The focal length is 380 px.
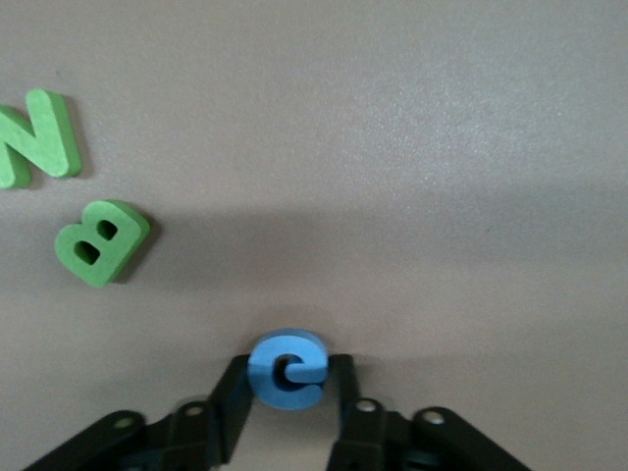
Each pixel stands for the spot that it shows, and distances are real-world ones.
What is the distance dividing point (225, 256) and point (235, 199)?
0.075ft

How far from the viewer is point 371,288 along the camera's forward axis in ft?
0.498

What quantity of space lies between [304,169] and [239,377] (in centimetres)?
8.2

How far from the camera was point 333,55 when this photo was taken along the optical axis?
14.0 cm

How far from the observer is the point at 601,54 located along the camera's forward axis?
5.55 inches

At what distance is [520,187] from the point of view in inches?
5.79

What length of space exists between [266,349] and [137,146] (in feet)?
0.301

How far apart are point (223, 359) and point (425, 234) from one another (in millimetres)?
96

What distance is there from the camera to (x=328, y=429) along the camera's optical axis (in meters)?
0.160

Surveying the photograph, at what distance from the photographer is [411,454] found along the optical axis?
103 mm

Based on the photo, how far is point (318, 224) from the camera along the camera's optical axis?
14.8cm

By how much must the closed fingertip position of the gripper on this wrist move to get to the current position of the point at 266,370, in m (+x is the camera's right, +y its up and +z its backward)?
(-0.008, 0.008, 0.018)

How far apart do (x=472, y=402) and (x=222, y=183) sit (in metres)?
0.137

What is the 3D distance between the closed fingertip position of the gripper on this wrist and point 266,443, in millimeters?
30

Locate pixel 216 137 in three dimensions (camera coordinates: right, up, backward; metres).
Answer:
(-0.038, 0.038, -0.144)

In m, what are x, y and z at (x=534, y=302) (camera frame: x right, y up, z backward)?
(0.089, -0.027, -0.153)

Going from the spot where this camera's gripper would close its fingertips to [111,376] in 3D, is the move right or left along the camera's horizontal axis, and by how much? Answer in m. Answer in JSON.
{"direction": "left", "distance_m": 0.074}

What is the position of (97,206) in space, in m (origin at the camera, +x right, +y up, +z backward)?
(-0.081, 0.011, -0.140)

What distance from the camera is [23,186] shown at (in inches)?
5.68

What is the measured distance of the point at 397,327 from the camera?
0.154 meters

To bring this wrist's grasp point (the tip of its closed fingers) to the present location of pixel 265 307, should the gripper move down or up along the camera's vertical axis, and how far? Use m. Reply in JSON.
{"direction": "up", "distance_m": 0.031}
